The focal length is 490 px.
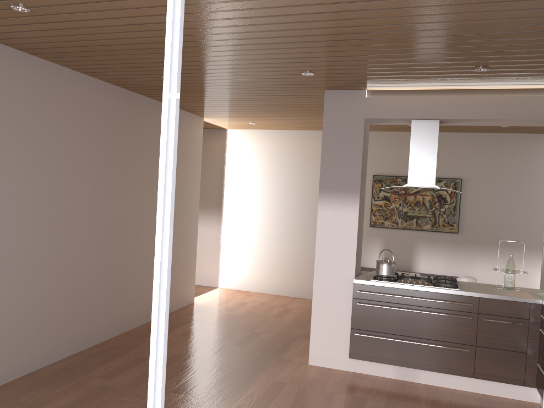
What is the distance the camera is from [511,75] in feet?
12.6

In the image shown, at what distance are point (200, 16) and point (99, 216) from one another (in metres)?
2.76

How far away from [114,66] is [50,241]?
1656mm

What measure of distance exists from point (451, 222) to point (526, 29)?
466 cm

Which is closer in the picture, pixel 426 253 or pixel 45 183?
pixel 45 183

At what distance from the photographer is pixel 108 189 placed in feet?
16.7

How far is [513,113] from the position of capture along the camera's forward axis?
13.9 ft

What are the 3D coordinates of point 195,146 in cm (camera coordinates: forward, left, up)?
(688, 108, 82)

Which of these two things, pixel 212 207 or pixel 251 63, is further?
pixel 212 207

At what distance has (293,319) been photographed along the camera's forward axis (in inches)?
256

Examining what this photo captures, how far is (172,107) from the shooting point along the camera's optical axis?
1.46 metres

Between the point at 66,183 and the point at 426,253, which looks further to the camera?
the point at 426,253

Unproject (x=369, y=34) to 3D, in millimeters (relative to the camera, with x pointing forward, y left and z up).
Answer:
(3066, -612, 1059)

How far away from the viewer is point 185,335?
218 inches

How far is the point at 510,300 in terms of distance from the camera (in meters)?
4.19

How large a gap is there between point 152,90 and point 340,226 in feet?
8.08

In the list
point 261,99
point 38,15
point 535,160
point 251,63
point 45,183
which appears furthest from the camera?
point 535,160

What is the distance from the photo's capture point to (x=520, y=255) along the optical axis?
6885 millimetres

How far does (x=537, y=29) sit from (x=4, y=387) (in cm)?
454

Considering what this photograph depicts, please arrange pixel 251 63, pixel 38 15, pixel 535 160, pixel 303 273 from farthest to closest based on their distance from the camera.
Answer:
pixel 303 273 > pixel 535 160 > pixel 251 63 > pixel 38 15

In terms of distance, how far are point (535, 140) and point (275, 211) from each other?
393cm

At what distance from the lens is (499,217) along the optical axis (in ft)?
22.9

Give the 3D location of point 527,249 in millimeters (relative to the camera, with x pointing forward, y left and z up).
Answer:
(6856, -3584, -633)
